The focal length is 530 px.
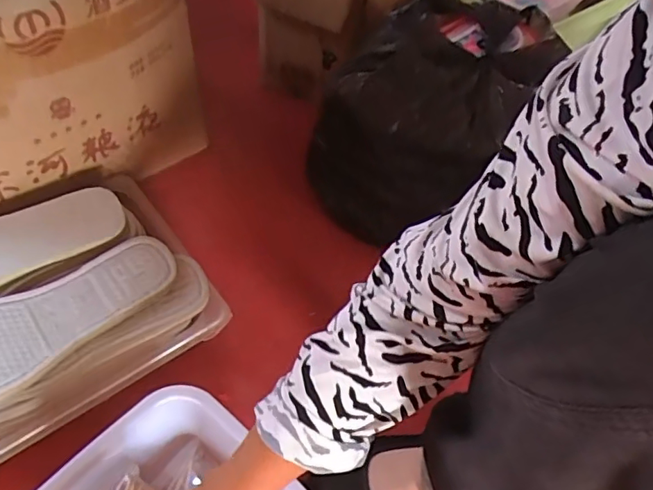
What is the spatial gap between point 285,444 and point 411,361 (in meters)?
0.10

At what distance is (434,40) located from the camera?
0.70 meters

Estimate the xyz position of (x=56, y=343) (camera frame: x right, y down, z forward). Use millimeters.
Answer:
(-253, 93, 476)

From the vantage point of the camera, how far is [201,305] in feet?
1.73

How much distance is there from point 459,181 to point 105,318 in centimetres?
40.8

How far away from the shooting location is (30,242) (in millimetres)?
567

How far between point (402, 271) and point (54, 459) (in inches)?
15.97

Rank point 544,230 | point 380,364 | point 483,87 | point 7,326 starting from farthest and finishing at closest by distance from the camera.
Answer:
1. point 483,87
2. point 7,326
3. point 380,364
4. point 544,230

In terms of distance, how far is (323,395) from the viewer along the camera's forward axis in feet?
1.13

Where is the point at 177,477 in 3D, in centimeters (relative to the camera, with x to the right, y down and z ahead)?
(-14.6, 22.8, 50.6)

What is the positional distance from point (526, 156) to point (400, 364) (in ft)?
0.52

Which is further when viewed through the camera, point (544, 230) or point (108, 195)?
point (108, 195)

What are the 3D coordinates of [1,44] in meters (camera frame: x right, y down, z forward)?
(-0.284, -0.176, 0.441)

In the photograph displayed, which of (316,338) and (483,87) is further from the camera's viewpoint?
(483,87)

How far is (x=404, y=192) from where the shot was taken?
2.014ft

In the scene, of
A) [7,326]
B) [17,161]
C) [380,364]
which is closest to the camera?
[380,364]

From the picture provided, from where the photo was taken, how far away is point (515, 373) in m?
0.25

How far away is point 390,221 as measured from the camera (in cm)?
62.5

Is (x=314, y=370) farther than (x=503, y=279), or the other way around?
(x=314, y=370)

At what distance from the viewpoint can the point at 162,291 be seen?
530mm

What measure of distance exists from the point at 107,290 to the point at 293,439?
271 mm

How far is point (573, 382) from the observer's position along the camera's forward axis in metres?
0.21

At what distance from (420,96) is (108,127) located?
0.36 meters
